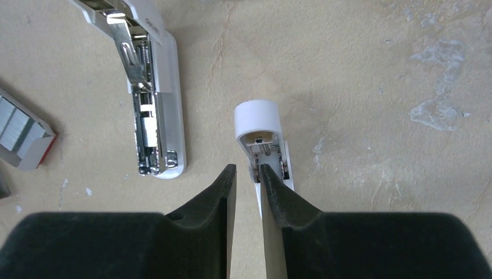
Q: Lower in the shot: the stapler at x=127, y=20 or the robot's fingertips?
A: the robot's fingertips
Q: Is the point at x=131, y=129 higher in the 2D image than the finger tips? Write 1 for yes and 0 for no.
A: 1
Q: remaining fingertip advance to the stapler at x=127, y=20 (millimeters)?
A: 54
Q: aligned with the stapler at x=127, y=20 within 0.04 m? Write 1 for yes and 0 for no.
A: 0
